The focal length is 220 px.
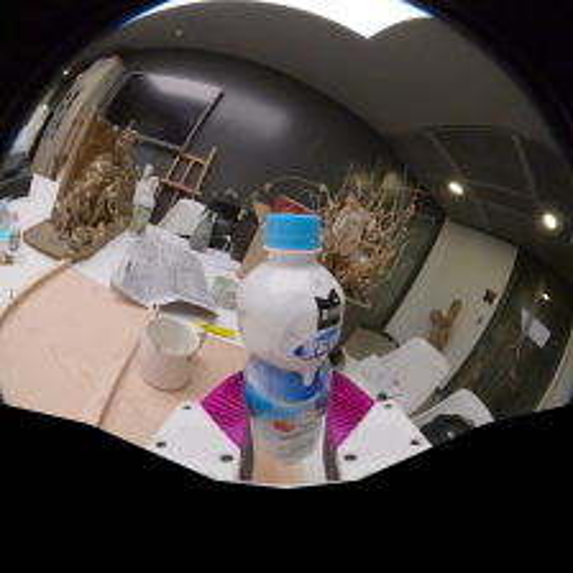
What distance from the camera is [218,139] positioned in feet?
6.421

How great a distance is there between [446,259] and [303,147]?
9.805 feet

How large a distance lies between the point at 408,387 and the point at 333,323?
1.365 m

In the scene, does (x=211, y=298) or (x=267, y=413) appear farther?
(x=211, y=298)

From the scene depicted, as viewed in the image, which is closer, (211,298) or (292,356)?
(292,356)

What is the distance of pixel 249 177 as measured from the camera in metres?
2.217

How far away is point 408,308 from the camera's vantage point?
3.618 m

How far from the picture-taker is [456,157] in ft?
5.307

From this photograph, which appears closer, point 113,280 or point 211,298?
point 113,280

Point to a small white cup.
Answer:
(172, 349)

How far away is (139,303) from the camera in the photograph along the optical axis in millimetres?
390

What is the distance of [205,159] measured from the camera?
6.622ft

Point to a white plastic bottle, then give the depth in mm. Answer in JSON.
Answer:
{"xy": [290, 346], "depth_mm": 92}

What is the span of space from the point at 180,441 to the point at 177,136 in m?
2.616

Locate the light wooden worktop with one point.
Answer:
(72, 346)

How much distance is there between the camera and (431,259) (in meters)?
3.449

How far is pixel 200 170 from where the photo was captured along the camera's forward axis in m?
2.050

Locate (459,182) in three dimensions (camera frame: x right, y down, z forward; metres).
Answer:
(2.300, -1.374, 2.056)

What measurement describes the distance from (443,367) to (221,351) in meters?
1.232

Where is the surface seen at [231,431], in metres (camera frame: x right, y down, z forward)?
(-0.024, 0.062, 0.078)
